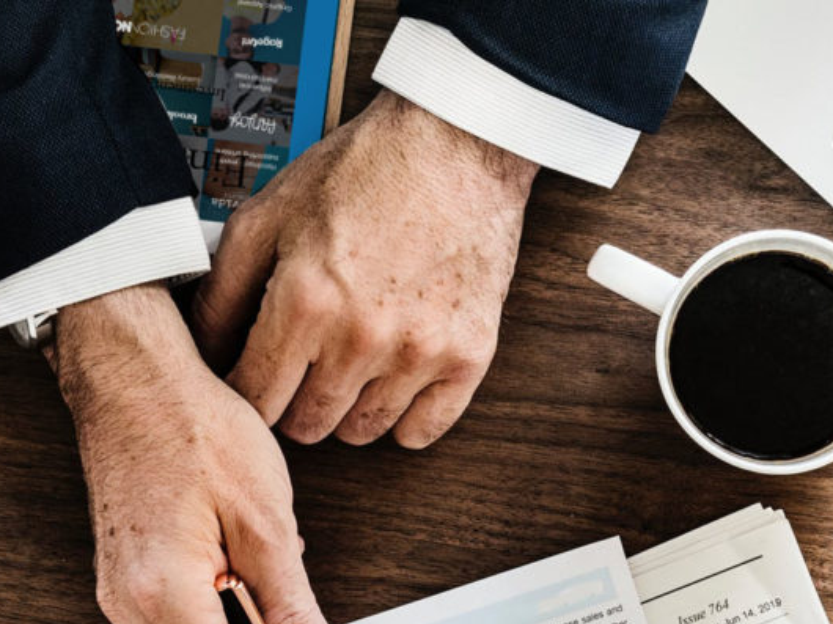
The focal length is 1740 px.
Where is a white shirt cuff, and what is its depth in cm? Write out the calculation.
Position in the image: (500, 104)
Edges: (385, 49), (623, 165)
Size in the image = √((623 − 385)² + (165 − 49)²) = 265 px
Physical size ≈ 9.4 cm
Distance = focal length × physical size ÷ size in the image = 1740 × 9.4 ÷ 265 = 61.7 cm
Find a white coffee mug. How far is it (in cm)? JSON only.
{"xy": [741, 247], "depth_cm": 61.7}
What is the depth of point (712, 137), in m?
0.657
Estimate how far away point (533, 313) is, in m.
0.663
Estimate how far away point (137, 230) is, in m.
0.613
